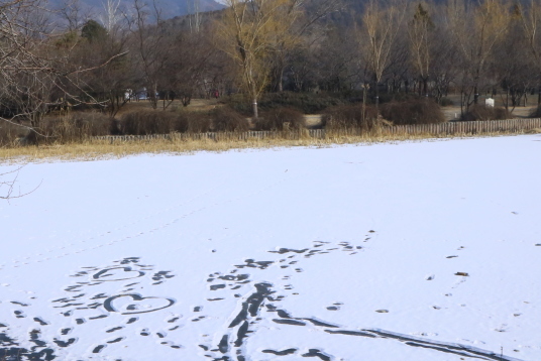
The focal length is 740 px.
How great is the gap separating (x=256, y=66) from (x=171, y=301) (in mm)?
25361

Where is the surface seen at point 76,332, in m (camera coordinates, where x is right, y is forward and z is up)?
(-1.70, 6.42, -1.33)

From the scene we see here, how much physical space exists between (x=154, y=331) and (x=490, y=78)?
40486 millimetres

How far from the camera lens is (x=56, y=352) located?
19.6ft

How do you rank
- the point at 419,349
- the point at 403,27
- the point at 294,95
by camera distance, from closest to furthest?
the point at 419,349 → the point at 294,95 → the point at 403,27

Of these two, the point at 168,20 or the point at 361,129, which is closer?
the point at 361,129

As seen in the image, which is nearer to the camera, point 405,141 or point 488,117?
point 405,141

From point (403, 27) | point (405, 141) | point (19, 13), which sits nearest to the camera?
point (19, 13)

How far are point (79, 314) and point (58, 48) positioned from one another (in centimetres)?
288

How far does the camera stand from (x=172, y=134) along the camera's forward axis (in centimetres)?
2430

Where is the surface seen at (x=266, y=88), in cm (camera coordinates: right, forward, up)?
(-24, 4708, 588)

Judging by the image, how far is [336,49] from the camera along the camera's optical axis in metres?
49.0

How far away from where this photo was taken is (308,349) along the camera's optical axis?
6.08 meters

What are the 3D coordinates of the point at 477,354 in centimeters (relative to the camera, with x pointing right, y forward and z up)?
(154, 593, -130)

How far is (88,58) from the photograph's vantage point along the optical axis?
28292 millimetres

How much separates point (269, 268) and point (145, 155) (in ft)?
42.6

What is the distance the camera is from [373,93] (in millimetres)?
46903

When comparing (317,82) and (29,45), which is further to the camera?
(317,82)

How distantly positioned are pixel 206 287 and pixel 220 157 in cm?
1273

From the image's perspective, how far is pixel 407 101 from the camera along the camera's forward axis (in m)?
30.8

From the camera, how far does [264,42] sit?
96.8 feet

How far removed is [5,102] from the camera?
5.37m

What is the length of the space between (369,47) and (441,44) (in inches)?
344
